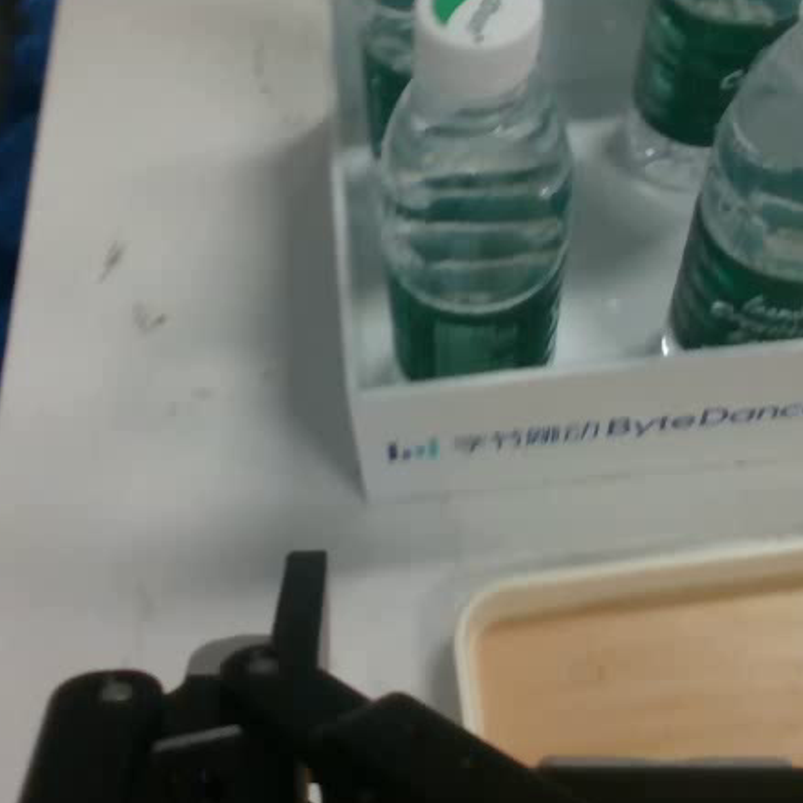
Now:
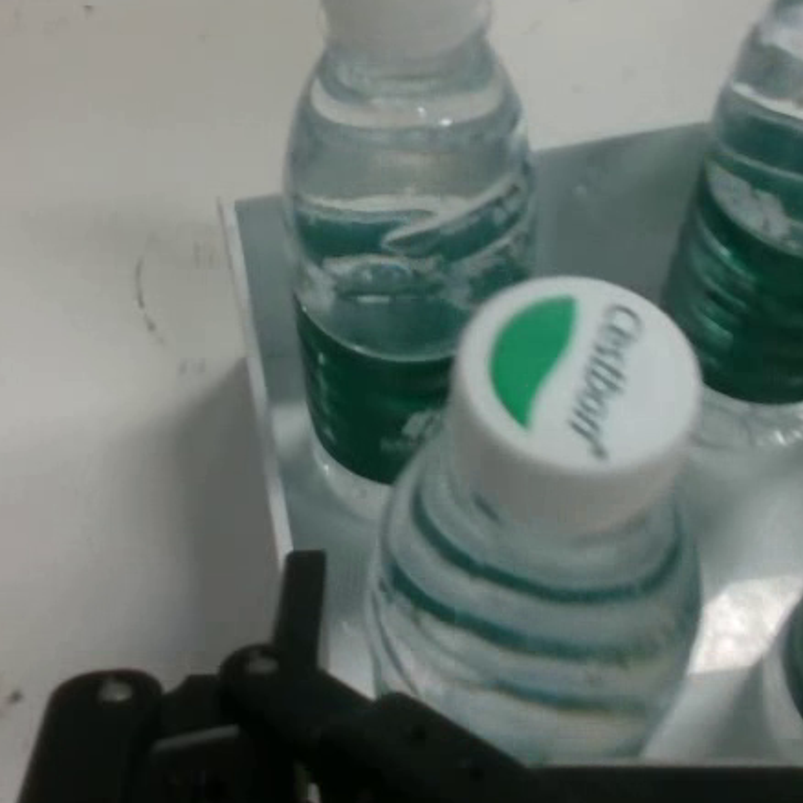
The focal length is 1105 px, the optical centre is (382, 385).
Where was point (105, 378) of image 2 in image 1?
[229, 124]
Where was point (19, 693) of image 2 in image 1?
[163, 318]
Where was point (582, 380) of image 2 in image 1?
[475, 9]
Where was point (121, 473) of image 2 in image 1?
[237, 188]
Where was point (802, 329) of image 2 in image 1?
[717, 80]
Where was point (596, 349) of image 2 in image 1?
out of view
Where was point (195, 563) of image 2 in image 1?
[285, 248]
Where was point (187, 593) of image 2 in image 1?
[278, 266]
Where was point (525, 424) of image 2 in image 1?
[441, 29]
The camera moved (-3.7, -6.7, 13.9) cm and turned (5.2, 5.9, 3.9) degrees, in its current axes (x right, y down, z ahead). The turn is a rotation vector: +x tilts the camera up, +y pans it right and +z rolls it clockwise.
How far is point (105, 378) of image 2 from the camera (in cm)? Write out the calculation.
Match in image 1: (229, 124)
Lens distortion: small
Without the rotation = (229, 124) rotated by (-5.2, -5.9, -3.9) degrees = (100, 239)
Shift in y = 239 - 378 = -139 px
Pixels from centre = 239 - 385 = -146 px
Depth = (focal length * move down - pixels from centre * move ahead) / shift = (1105 * (-6.7) - (-146) * 13.9) / (-139) = (-7403.5 - (-2029.4)) / (-139) = -5374.1 / (-139) = 38.7 cm
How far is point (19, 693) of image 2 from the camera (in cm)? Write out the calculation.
Match in image 1: (163, 318)
Lens distortion: small
Without the rotation = (163, 318) rotated by (-5.2, -5.9, -3.9) degrees = (41, 437)
Shift in y = 437 - 693 = -256 px
Pixels from centre = 437 - 385 = 52 px
Depth = (focal length * move down - pixels from centre * move ahead) / shift = (1105 * (-6.7) - 52 * 13.9) / (-256) = (-7403.5 - 722.8) / (-256) = -8126.3 / (-256) = 31.7 cm
